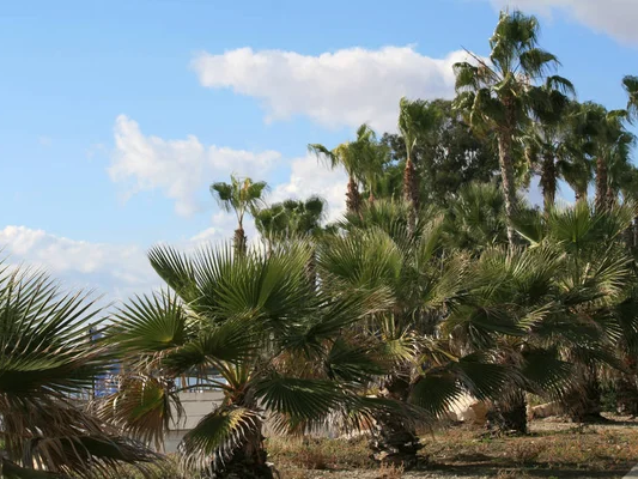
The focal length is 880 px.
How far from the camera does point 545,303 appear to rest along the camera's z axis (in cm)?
1521

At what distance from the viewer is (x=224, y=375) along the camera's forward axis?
34.2 feet

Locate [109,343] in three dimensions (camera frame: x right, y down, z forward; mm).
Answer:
(-1818, 899, 7636)

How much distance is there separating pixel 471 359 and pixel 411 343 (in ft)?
3.66

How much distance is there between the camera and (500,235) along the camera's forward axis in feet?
90.7

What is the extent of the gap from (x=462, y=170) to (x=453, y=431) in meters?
37.0

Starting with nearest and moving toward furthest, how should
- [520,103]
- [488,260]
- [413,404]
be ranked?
[413,404] < [488,260] < [520,103]

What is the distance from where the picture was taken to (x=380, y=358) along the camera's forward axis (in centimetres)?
1153

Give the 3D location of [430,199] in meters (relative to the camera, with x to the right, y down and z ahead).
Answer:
(6.58, -2.37, 51.84)

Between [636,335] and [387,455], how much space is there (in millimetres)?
5849

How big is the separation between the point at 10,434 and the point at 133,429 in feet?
10.9

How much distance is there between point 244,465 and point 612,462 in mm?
6661

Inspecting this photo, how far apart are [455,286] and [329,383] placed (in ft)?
13.6

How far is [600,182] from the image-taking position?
3568cm

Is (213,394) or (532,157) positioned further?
(532,157)

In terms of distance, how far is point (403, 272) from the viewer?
13.6 metres

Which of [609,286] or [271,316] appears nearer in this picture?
[271,316]

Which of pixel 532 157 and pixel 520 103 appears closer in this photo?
pixel 520 103

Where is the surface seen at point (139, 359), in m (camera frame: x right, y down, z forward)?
(-1.97, 1.32, 9.65)

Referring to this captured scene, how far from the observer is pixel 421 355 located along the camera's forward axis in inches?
517

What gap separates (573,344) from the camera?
14880 millimetres

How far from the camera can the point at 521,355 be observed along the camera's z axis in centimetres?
1464

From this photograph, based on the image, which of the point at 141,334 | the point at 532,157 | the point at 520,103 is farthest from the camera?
the point at 532,157
